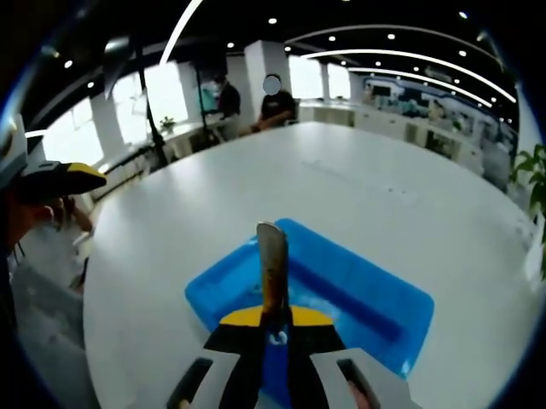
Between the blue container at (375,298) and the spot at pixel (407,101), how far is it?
The distance is about 5131 mm.
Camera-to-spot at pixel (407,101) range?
2889 mm.
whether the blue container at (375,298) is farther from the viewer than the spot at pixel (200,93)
no
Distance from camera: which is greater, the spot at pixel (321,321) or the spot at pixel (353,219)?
The farther one is the spot at pixel (353,219).
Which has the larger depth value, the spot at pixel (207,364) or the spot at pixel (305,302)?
The spot at pixel (305,302) sits farther back.
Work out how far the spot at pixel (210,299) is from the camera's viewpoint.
The depth is 135 mm.
